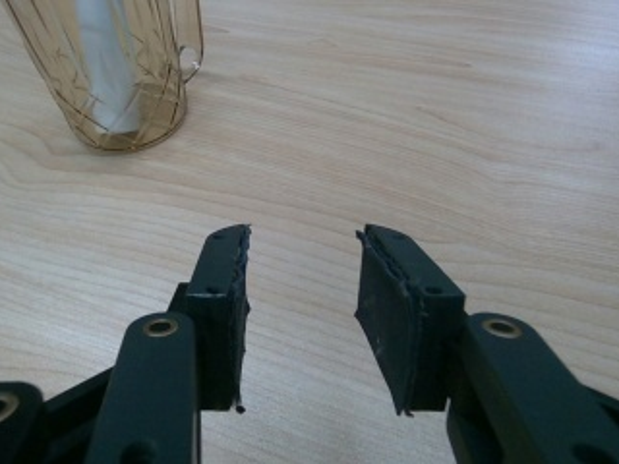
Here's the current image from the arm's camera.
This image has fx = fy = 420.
camera depth of the white toothbrush at pixel (103,66) ... 7.8 inches
distance camera to the surface at (149,273) ... 7.2 inches
depth to the surface at (482,325) ... 2.9 inches
depth reading for the surface at (364,155) ... 9.2 inches
closer one (the surface at (186,51), the surface at (68,58)) ... the surface at (68,58)
the surface at (250,149) depth from viewpoint ... 9.2 inches
